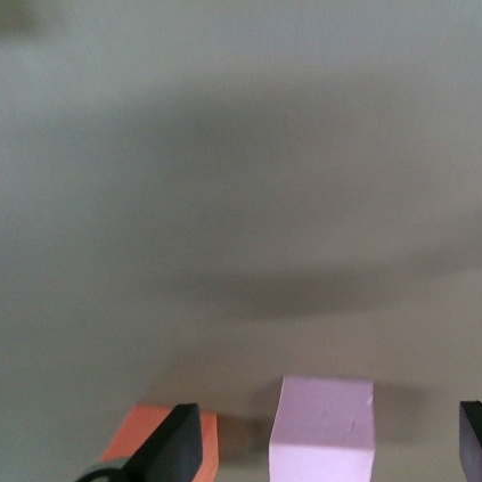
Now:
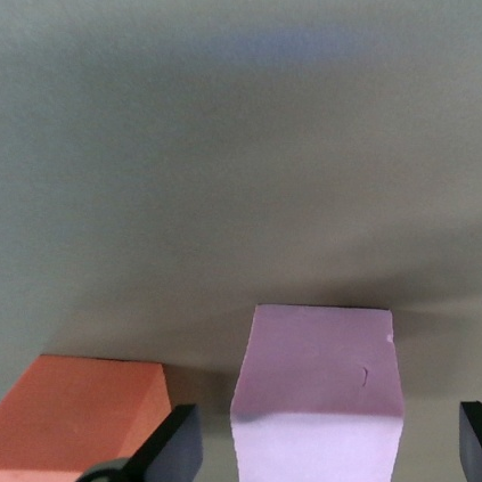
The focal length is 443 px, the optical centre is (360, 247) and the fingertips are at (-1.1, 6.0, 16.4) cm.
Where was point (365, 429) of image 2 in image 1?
[350, 459]
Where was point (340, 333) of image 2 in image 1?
[338, 396]
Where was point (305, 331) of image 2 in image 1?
[316, 394]
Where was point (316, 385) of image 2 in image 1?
[320, 429]
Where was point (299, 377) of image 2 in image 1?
[310, 424]
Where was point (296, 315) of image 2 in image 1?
[310, 382]
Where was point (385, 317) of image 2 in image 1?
[368, 385]
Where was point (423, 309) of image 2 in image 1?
[395, 380]
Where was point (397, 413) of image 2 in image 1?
[370, 448]
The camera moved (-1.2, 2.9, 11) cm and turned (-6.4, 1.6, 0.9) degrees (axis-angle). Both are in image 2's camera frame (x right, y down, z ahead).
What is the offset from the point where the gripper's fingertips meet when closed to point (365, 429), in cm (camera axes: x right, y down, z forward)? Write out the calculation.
Same point in image 1: (350, 459)
Lens distortion: small, but there's too little parallax to triangulate reliably
Estimated depth: about 15.3 cm
Right of the camera = (x - centre x) * depth / focal length = (365 - 360) * 15.3 / 443 = 0.2 cm
Down from the camera = (y - centre y) * depth / focal length = (429 - 247) * 15.3 / 443 = 6.3 cm
From the fingertips = (right, down, depth) - fingertips = (0.2, 6.3, 15.3) - (-1.1, 6.0, 16.4) = (1.3, 0.3, -1.1) cm
Between the fingers? yes
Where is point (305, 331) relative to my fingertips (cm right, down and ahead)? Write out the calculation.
Same point in image 1: (316, 394)
Lens distortion: small, but there's too little parallax to triangulate reliably
Estimated depth: about 18.7 cm
Right of the camera = (x - centre x) * depth / focal length = (305 - 360) * 18.7 / 443 = -2.3 cm
Down from the camera = (y - centre y) * depth / focal length = (331 - 247) * 18.7 / 443 = 3.5 cm
From the fingertips = (right, down, depth) - fingertips = (-2.3, 3.5, 18.7) - (-1.1, 6.0, 16.4) = (-1.2, -2.5, 2.3) cm
Between the fingers? no
